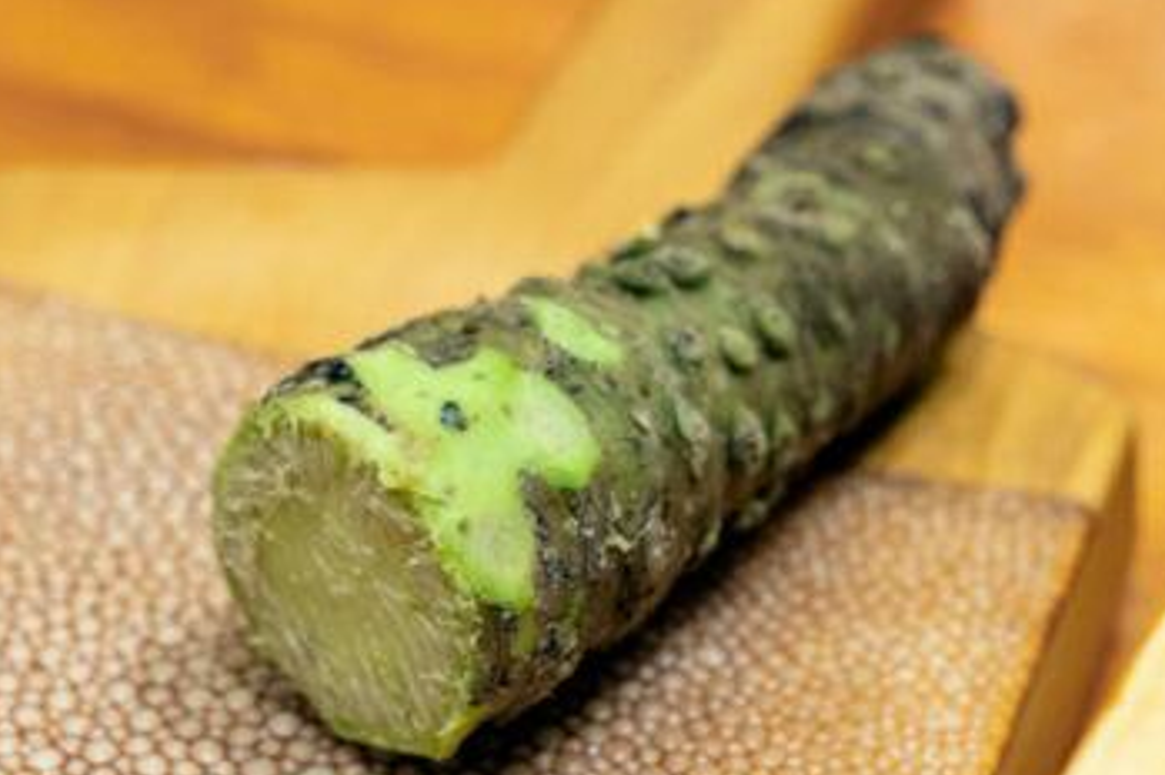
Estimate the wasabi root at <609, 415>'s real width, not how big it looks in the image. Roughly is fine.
Approximately 1 inch.
